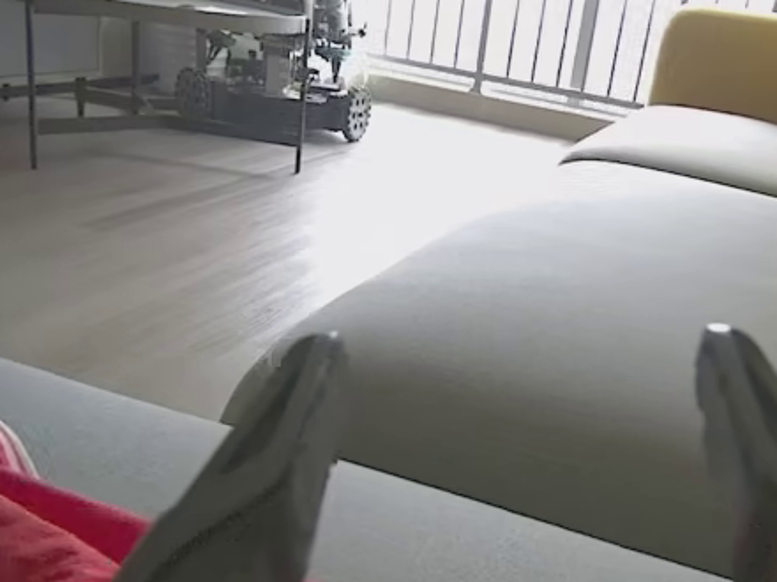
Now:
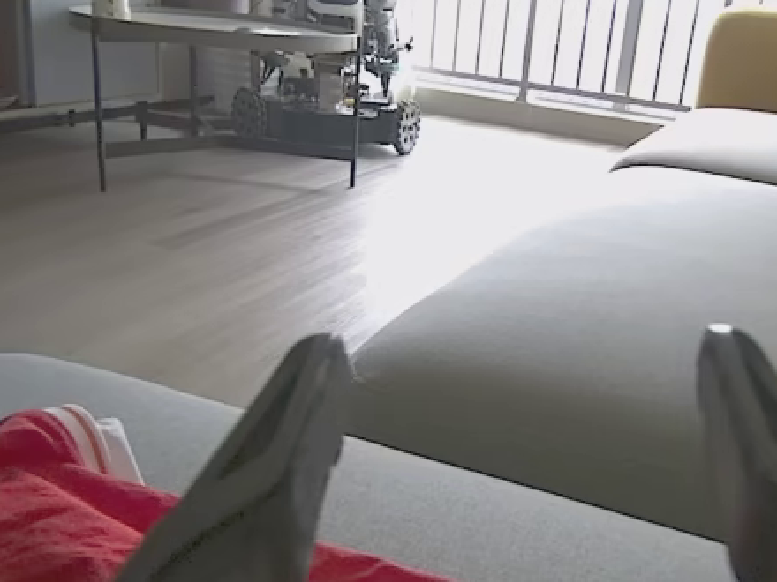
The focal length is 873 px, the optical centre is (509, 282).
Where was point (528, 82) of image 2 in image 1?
[483, 73]
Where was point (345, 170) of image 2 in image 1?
[290, 155]
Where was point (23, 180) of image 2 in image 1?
out of view
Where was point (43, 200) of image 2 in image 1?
out of view
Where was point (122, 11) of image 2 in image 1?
out of view
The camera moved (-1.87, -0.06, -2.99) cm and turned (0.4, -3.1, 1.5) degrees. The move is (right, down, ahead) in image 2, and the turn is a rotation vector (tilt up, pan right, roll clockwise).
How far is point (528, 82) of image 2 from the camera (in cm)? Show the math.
Match in image 1: (483, 73)
Lens distortion: small
Corrected for the turn = (483, 73) rotated by (-0.4, 3.1, -1.5) degrees = (525, 80)
Disparity in x = 525 - 528 = -3 px, too small to triangulate
Estimated depth ~ 429.4 cm
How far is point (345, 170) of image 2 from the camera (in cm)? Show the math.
Match in image 1: (290, 155)
Lens distortion: small
Corrected for the turn = (290, 155) rotated by (-0.4, 3.1, -1.5) degrees = (337, 168)
Disparity in x = 337 - 345 = -8 px, too small to triangulate
Estimated depth ~ 297.6 cm
